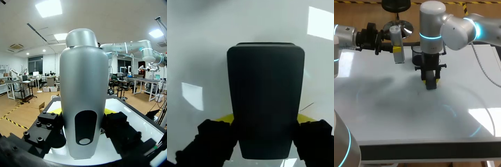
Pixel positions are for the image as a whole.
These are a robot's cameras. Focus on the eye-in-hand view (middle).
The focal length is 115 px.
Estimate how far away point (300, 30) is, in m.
0.099
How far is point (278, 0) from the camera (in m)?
0.094
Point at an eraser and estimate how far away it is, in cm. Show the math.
Position in the image: (266, 97)
Opposite edges: (231, 101), (299, 101)
Apparent span = 299 - 231 = 68 px
True span ≈ 4.9 cm
Depth = focal length · true span / apparent span = 115 · 4.9 / 68 = 8.3 cm
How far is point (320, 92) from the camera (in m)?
0.109
